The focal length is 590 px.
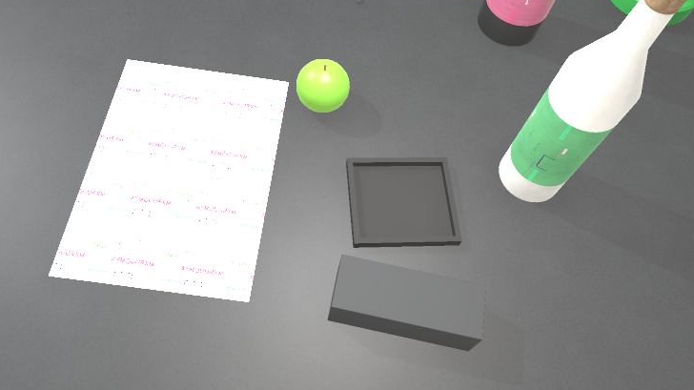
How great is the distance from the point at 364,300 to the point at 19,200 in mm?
396

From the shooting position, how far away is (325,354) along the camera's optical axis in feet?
1.973

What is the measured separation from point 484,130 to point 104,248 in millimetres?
478

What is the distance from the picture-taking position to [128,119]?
2.317 ft

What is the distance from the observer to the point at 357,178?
2.296 feet

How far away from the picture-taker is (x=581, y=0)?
2.934 ft

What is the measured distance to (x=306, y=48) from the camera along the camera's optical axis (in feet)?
2.595

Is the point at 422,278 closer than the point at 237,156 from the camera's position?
Yes

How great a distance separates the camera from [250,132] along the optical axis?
2.353ft

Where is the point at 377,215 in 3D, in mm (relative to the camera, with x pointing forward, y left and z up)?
(679, -34, -24)

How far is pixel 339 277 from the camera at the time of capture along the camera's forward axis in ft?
1.942

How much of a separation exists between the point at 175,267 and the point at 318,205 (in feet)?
0.567

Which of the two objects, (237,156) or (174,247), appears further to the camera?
(237,156)

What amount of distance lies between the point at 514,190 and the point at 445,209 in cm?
8.9

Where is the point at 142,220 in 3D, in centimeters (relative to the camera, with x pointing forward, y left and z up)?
(64.7, 22.7, -2.9)

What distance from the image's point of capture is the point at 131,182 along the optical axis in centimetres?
66.7

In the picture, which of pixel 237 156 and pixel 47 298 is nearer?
pixel 47 298
